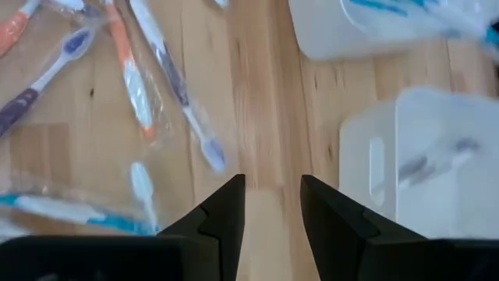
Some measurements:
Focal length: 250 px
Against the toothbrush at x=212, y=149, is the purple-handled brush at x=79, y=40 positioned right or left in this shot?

left

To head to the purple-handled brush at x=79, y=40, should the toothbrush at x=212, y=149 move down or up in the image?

up

